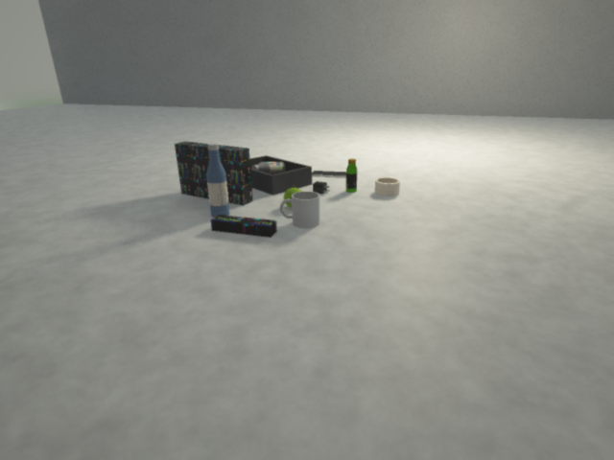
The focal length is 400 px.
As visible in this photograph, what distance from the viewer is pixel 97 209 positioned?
137.4cm

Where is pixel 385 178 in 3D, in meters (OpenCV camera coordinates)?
(0.298, -0.195, 1.517)

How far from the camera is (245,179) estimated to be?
4.483 feet

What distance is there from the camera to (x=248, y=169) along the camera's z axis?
137.4cm

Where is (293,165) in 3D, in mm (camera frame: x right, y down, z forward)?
(-58, -269, 1654)

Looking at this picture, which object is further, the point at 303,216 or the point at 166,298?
the point at 303,216

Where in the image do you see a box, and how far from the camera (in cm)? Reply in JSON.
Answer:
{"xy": [244, 225], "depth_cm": 114.1}

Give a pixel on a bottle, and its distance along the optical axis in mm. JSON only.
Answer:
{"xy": [270, 167], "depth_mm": 1621}

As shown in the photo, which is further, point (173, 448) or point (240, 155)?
point (240, 155)

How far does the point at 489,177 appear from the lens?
167.2 centimetres

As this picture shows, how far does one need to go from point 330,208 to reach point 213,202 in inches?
15.20

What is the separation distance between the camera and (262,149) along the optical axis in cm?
230.7

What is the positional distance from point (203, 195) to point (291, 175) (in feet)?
1.098

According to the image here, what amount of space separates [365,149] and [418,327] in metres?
1.659

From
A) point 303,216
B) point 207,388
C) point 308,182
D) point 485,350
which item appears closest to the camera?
point 207,388

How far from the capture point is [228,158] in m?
1.345

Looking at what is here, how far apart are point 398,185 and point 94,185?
4.042 ft

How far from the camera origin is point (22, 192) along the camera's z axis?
157.8cm

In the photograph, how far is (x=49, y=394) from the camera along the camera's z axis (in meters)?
0.601
